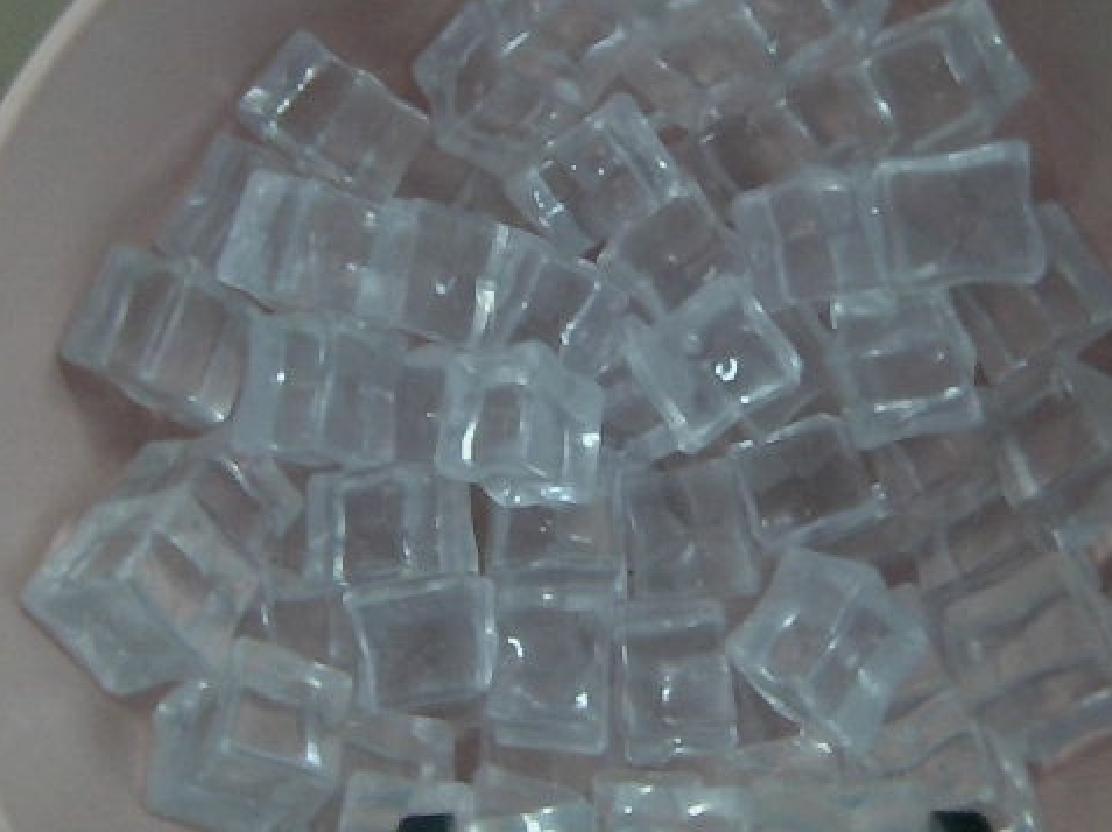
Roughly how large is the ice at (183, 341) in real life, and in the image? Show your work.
Actual span ≈ 2.7 cm
Opposite edges: (90, 292), (242, 373)
Span in pixels = √((242 − 90)² + (373 − 292)²) = 172 px
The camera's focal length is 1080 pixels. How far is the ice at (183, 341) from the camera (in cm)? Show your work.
Distance from the camera = focal length × actual span / span in pixels = 1080 × 2.7 / 172 = 17.0 cm
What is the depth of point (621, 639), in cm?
19.1
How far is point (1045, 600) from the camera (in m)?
0.185
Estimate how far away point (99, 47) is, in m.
0.162
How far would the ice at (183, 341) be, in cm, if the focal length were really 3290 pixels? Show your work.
Distance from the camera = focal length × actual span / span in pixels = 3290 × 2.7 / 172 = 51.6 cm
